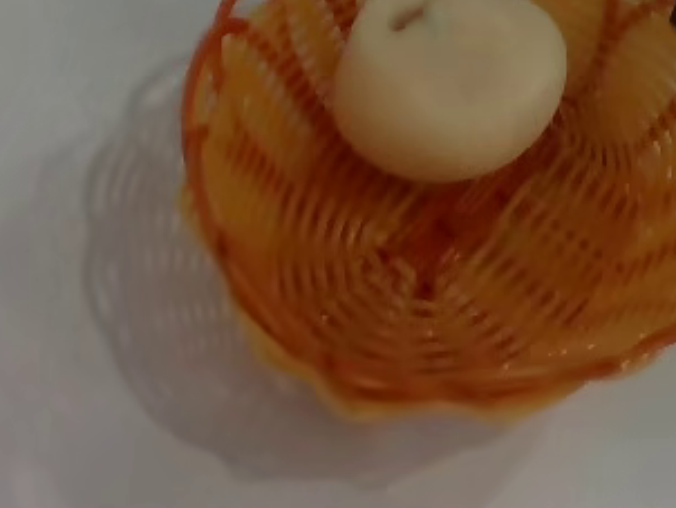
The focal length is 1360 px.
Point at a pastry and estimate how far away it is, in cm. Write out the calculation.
Pixel: (448, 70)
Edge pixels: (353, 20), (539, 137)
Size in pixels = √((539 - 353)² + (137 - 20)²) = 220 px
True size ≈ 5.2 cm
Distance from the camera = focal length × true size / size in pixels = 1360 × 5.2 / 220 = 32.1 cm
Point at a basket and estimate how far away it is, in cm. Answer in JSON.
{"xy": [482, 321], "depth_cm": 30.4}
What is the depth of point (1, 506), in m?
0.258
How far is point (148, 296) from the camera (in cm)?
29.8
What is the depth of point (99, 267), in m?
0.298
